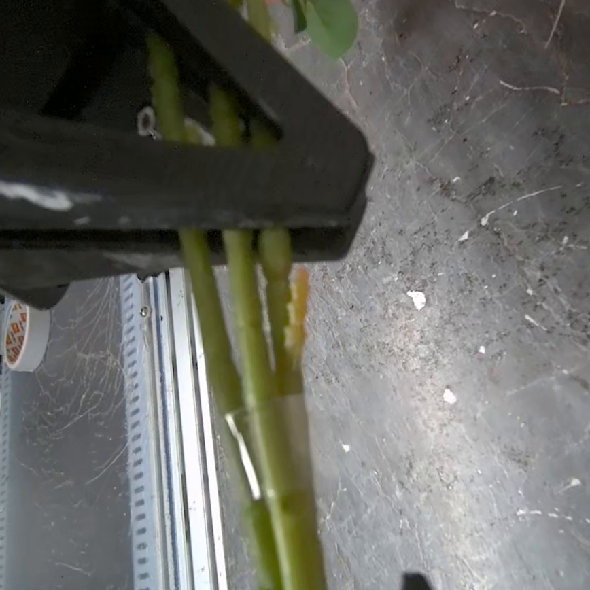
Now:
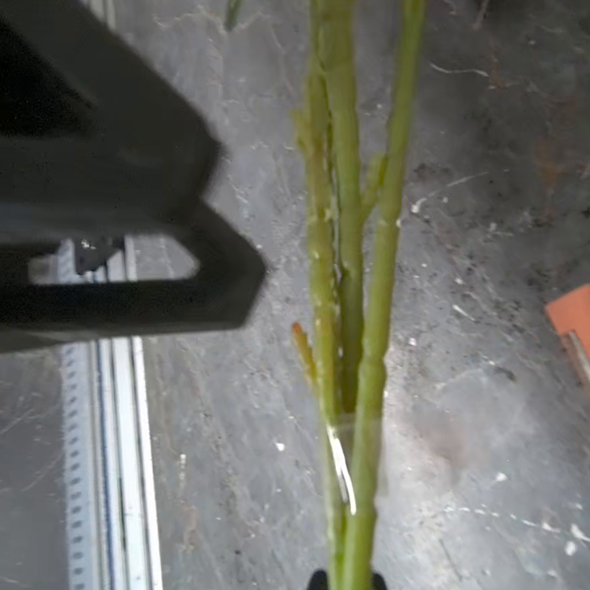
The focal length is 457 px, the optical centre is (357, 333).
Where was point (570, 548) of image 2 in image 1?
out of view
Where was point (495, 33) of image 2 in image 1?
[566, 51]
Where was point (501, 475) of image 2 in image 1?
[575, 480]
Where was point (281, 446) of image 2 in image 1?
[346, 448]
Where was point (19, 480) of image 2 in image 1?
[82, 473]
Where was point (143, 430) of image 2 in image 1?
[207, 429]
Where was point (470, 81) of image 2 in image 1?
[540, 98]
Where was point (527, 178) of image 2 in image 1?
out of view
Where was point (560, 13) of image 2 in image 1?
out of view
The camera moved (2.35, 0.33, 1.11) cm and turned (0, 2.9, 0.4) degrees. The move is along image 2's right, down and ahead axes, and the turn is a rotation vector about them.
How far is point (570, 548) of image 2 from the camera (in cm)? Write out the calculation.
In image 1: out of view, so can't triangulate
Depth ~ 16.5 cm
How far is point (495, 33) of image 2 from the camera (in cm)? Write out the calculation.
In image 1: (566, 51)
Lens distortion: small, but non-square pixels can throw off triangulation
Depth ~ 20.4 cm
